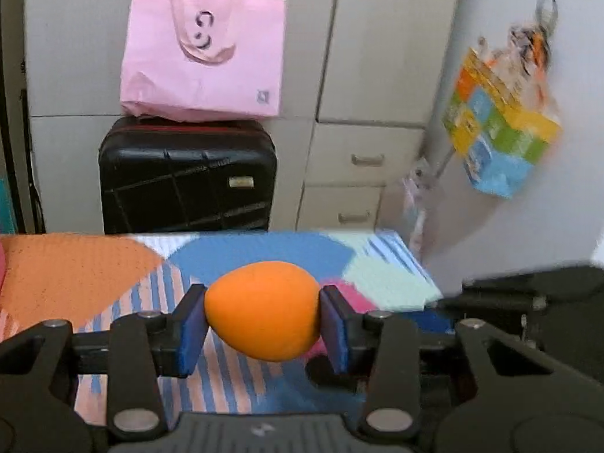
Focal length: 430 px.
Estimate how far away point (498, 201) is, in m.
0.852
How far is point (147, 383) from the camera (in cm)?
7.4
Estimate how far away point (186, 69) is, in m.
0.800
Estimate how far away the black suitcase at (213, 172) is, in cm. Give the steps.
Physical span ≈ 34.3 cm
Edge pixels: (100, 176), (276, 170)
Span in the image = √((276 - 100)² + (176 - 170)²) = 176 px
Distance = focal length · physical span / span in the image = 430 · 34.3 / 176 = 83.8 cm
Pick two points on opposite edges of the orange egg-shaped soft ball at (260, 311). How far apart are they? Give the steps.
Physical span ≈ 3.3 cm
Edge pixels: (260, 359), (262, 262)
Span in the image = √((262 - 260)² + (359 - 262)²) = 97 px
